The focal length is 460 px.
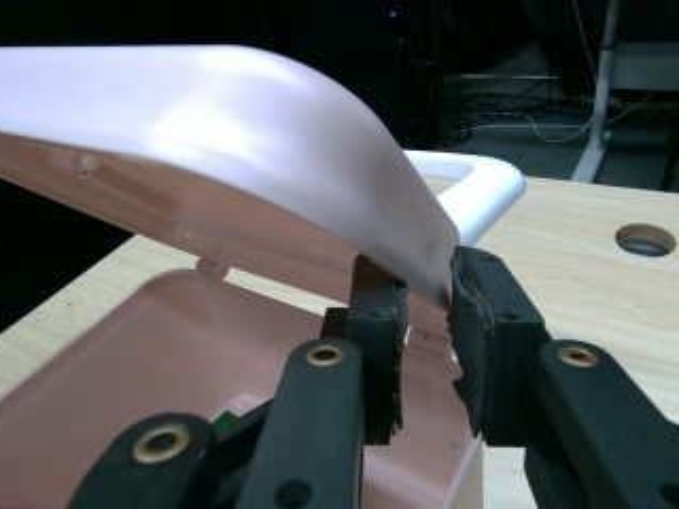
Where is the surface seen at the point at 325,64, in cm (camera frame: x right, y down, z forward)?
(-4.2, -62.3, 151.9)

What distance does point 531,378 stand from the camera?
0.07 metres

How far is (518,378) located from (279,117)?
0.06m

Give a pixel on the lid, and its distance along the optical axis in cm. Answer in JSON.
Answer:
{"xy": [198, 136], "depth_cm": 7.1}

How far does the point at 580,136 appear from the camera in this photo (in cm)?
169.8

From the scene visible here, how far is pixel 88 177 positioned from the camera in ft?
0.73

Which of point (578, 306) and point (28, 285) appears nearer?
point (578, 306)

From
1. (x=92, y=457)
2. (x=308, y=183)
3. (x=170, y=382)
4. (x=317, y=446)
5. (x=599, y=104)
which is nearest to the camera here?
(x=317, y=446)

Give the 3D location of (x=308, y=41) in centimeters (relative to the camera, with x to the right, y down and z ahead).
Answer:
(-9.4, -67.6, 147.1)

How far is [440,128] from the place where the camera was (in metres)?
1.78

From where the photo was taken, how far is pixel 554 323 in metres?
0.35

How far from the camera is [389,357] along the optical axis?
76 millimetres

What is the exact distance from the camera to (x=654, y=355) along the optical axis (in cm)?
30.5

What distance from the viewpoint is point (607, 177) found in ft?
4.83

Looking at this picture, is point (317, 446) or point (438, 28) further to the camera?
point (438, 28)

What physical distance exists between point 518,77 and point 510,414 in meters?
2.26

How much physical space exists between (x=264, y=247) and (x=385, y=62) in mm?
1449

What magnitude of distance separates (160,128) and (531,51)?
7.318ft
